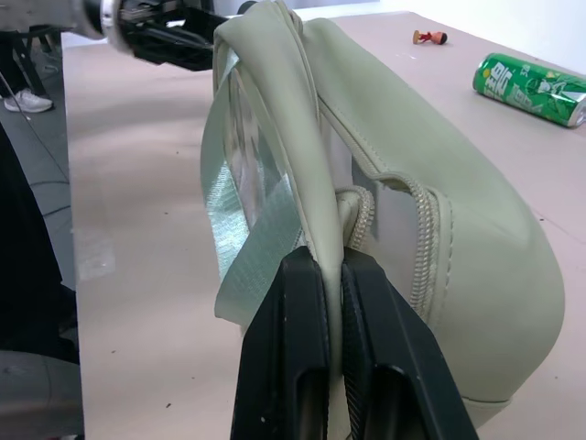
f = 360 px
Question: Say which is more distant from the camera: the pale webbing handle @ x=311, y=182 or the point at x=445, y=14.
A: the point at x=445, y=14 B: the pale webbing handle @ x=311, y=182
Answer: A

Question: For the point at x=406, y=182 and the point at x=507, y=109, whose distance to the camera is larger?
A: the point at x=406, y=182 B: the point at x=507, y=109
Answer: B

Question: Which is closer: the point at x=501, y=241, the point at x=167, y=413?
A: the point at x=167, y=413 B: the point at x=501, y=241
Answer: B

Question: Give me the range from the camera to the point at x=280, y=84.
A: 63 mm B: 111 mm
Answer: B

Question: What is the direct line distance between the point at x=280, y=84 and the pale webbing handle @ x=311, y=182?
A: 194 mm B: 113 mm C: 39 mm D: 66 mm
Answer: C

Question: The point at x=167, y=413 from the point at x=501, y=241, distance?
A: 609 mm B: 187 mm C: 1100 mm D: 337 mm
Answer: B

